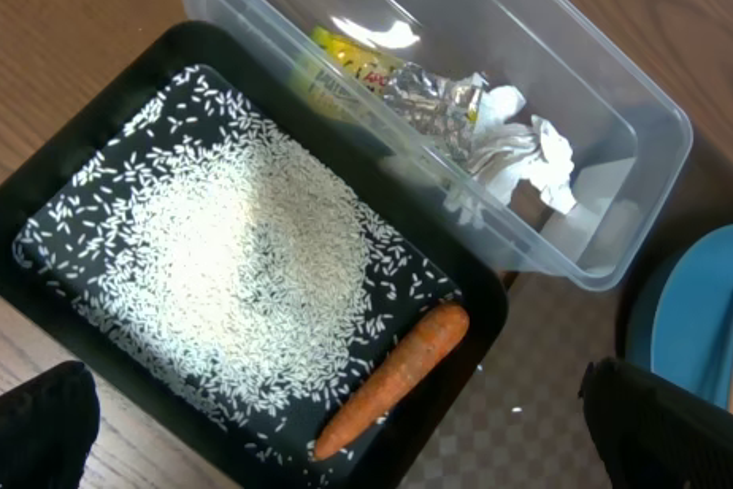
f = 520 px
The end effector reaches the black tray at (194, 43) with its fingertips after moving 0.089 m left, 0.021 m up and 0.260 m forward.
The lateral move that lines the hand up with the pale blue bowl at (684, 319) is 0.269 m right.
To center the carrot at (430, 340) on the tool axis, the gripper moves 0.059 m right and 0.145 m down.
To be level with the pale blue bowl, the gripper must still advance 0.246 m.
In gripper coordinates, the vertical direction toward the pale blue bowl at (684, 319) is down.
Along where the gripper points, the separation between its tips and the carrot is 0.180 m.
